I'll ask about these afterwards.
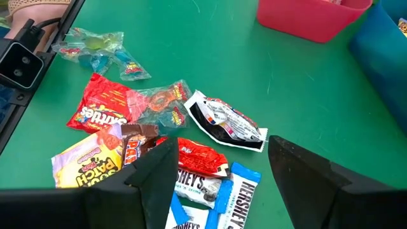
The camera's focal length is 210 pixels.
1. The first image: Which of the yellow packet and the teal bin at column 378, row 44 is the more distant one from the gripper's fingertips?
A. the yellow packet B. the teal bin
B.
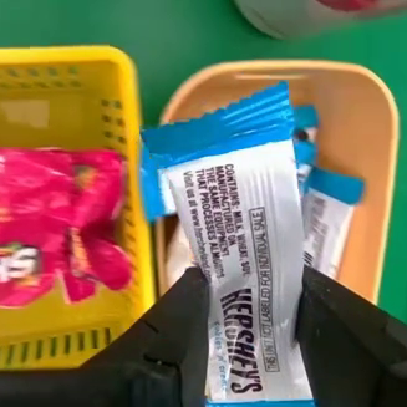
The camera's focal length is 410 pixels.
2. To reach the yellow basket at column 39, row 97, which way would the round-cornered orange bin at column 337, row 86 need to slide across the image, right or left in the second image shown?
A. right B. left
B.
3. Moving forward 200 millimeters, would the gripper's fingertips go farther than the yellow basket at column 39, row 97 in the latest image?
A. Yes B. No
A.
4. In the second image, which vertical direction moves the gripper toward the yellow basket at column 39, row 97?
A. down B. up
B.
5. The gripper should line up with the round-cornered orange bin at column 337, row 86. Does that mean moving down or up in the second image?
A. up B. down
A.
